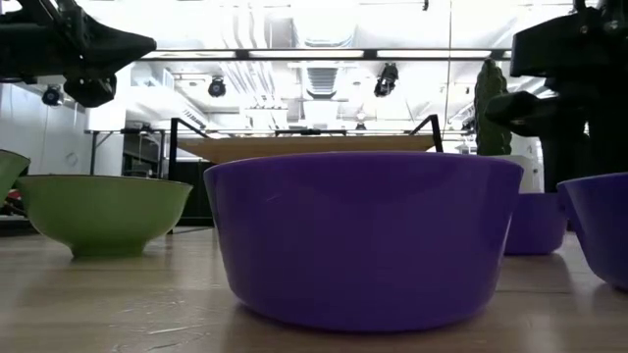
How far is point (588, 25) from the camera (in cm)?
19.7
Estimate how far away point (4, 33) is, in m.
0.335
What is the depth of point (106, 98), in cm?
42.8
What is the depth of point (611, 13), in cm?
19.0
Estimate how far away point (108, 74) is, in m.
0.393
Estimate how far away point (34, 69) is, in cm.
35.6
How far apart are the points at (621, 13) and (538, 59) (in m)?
0.046
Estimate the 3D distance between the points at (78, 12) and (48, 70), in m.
0.073
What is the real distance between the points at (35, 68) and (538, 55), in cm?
48.6
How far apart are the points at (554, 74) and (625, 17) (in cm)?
6.2
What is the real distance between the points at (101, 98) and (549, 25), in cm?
48.8
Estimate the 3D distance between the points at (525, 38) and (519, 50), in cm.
0.8
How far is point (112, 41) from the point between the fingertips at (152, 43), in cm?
4.4
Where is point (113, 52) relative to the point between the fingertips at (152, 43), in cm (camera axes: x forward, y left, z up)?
-2.9, 3.1, -2.2
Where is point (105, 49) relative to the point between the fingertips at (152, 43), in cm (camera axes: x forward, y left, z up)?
-3.7, 3.5, -2.2
